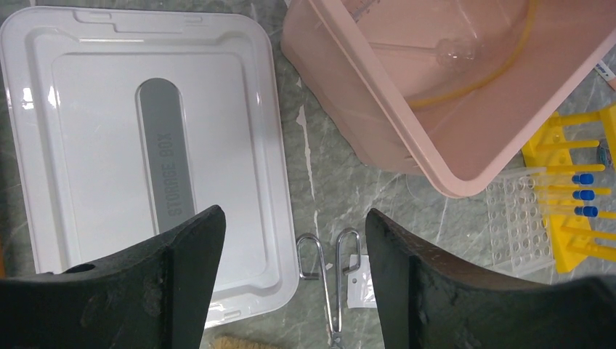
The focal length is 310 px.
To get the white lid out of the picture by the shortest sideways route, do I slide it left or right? left
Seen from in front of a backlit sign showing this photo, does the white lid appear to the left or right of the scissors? left
